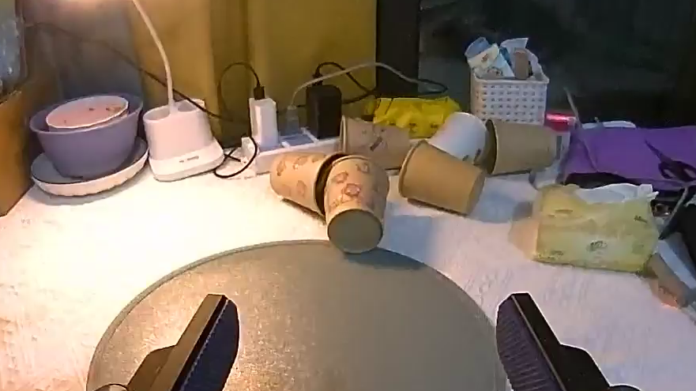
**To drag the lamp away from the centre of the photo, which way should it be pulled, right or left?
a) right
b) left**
b

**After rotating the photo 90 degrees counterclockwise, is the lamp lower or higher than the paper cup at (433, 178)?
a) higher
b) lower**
b

